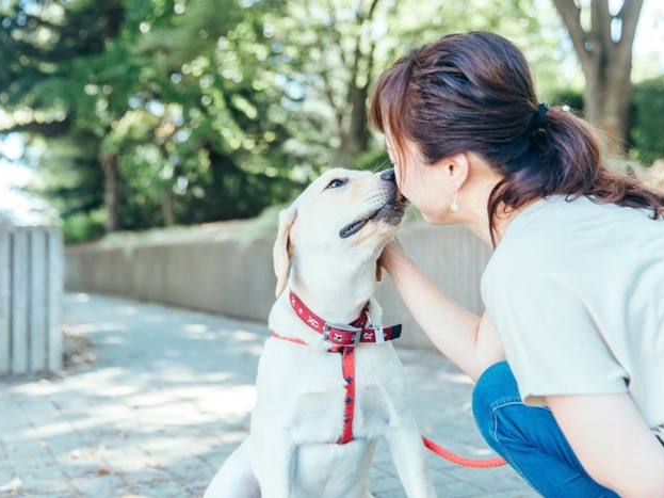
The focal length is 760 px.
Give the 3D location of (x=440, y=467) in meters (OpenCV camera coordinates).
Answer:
(0.55, 1.10, 3.85)

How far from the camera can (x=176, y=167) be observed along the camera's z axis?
56.8 ft

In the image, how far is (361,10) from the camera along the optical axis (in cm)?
1541

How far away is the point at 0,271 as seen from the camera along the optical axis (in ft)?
21.2

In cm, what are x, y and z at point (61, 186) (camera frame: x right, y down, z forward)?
(-772, -179, 2174)

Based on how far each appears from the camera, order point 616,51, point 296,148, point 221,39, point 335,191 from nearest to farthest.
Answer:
point 335,191
point 616,51
point 221,39
point 296,148

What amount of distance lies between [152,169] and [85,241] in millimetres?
6954

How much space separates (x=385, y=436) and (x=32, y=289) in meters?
4.80

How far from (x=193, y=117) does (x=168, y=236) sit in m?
2.51

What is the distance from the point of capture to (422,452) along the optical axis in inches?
104

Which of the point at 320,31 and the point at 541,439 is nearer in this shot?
the point at 541,439

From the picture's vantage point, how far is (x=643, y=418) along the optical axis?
5.13 feet

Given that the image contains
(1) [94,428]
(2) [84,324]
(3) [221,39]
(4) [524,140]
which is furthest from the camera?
(3) [221,39]

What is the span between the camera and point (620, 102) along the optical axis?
8654 millimetres

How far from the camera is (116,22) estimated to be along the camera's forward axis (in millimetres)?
17644

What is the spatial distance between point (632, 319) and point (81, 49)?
58.6ft

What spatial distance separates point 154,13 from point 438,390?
10.6 m

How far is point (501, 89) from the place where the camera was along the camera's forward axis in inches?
70.0

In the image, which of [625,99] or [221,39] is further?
[221,39]

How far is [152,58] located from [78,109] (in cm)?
302

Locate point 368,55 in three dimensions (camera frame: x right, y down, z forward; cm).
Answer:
(76, -404, 1596)

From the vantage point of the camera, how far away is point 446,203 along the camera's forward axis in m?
2.00

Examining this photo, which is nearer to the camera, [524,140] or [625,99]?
[524,140]
